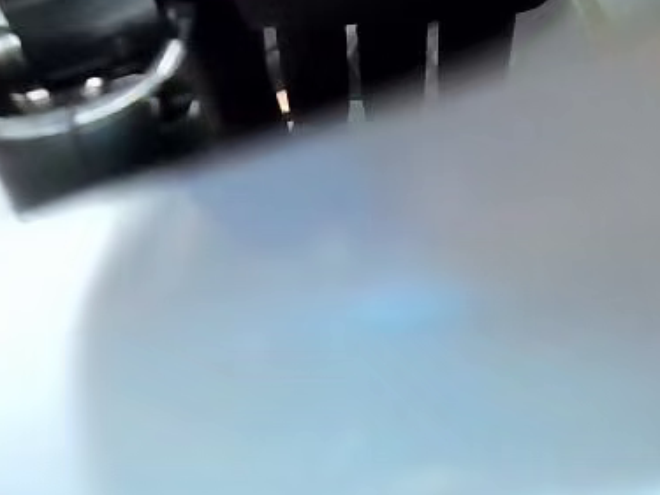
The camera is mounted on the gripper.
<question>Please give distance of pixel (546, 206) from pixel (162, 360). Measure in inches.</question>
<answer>That's roughly 2.5 inches.</answer>
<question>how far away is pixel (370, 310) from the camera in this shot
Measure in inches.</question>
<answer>Looks like 3.1 inches.</answer>
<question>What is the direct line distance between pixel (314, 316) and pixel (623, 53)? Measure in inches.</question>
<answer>Estimated: 2.9 inches.</answer>
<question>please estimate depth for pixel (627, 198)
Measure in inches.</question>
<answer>Looks like 3.1 inches.</answer>
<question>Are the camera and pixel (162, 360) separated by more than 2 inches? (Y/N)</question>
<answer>Y</answer>
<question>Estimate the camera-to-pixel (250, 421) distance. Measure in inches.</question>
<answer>3.0 inches or so.</answer>
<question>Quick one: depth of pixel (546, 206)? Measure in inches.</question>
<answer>Depth: 3.2 inches.</answer>
